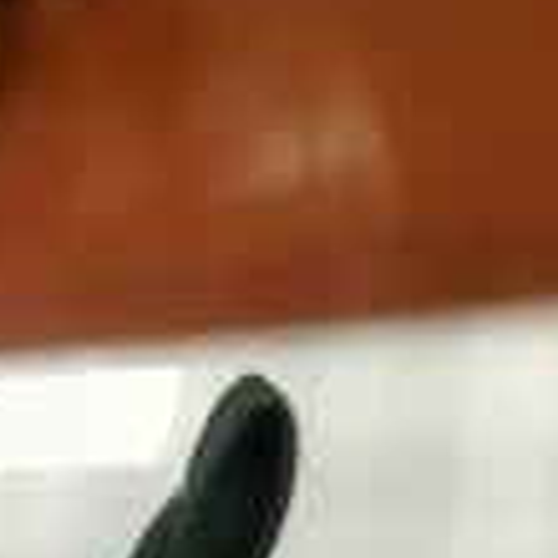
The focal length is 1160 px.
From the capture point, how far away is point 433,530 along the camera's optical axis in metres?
0.510

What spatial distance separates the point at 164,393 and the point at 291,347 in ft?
0.230

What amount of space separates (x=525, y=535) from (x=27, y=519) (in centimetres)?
24.9

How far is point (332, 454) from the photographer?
547 millimetres

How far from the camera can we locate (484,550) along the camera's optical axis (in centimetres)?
49.7

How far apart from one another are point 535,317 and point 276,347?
0.126 metres

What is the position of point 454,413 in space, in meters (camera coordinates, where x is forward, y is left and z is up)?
(0.537, -0.079, -0.061)

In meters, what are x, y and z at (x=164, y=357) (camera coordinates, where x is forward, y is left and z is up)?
(0.614, 0.060, -0.041)

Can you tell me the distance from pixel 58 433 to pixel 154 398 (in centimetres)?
5.8

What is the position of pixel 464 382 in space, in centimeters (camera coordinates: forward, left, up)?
(54.4, -8.4, -4.8)

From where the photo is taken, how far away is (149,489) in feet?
1.870

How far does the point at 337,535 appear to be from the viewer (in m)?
0.523

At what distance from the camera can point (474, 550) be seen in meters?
0.499

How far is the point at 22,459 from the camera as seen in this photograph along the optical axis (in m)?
0.608

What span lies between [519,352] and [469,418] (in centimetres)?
3.9

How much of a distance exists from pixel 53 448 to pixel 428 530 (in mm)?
209

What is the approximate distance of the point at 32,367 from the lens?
2.116ft

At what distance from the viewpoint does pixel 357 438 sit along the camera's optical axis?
546 mm
